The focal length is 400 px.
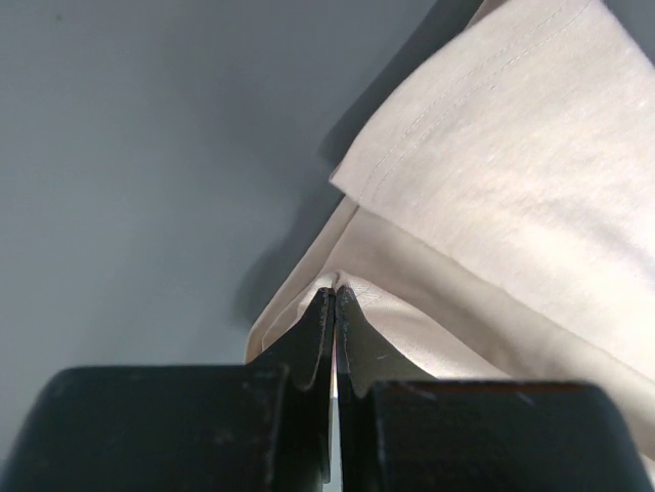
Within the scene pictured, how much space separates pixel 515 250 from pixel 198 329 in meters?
0.172

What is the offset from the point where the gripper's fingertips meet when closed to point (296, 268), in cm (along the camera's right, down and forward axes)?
(-1.9, -0.9, 4.9)

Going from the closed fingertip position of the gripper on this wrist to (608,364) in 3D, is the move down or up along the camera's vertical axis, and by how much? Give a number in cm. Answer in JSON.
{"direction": "down", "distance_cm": 5.7}

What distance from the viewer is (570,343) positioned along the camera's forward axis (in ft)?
0.794

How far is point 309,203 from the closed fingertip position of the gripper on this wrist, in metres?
0.051

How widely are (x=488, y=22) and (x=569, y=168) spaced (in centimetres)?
7.5

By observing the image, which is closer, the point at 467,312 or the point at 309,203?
the point at 309,203

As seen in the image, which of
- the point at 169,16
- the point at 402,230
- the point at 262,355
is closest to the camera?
the point at 262,355

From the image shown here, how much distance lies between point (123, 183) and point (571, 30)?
18.3 centimetres

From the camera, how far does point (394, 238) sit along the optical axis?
0.643ft

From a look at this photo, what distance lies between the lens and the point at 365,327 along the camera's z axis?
0.340 ft

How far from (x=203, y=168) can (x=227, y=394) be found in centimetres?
14.8

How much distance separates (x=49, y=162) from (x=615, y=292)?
286mm

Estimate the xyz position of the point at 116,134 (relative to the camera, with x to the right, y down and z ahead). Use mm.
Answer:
(-85, -44, 156)

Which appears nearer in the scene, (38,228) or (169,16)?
(169,16)

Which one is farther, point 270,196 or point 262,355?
point 270,196

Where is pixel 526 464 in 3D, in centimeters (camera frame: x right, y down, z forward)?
(1.4, 1.6, 2.9)

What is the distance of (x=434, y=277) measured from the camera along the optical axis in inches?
8.16

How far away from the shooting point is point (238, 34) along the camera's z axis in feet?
0.458

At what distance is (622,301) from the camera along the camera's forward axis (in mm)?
226

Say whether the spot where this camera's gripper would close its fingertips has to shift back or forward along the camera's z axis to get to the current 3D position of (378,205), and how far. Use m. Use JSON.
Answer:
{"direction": "forward", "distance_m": 0.029}

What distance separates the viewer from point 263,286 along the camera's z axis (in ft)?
0.673

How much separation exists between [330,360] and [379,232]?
0.377 feet

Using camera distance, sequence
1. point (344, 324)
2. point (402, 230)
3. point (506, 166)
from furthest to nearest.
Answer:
1. point (402, 230)
2. point (506, 166)
3. point (344, 324)

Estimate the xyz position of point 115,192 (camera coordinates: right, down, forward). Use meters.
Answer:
(-0.093, -0.023, 0.170)

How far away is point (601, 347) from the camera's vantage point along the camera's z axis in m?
0.248

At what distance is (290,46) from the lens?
143 mm
